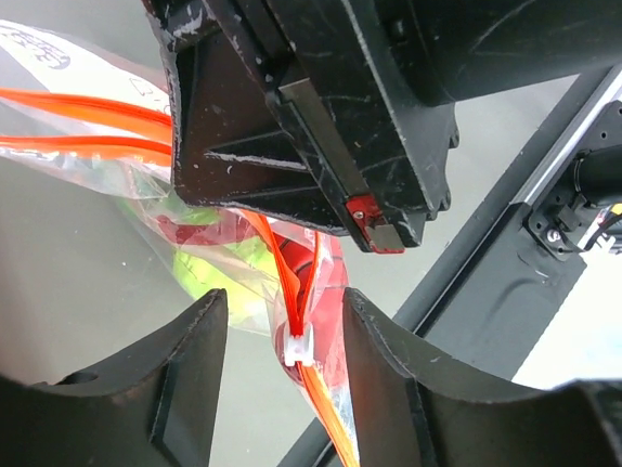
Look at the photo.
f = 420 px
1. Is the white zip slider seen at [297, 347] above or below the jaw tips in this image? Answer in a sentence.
In the image, the white zip slider seen at [297, 347] is below the jaw tips.
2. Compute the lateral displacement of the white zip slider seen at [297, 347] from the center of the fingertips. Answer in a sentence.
The lateral shift required before the jaws line up with the white zip slider seen at [297, 347] is 0.5 centimetres to the right.
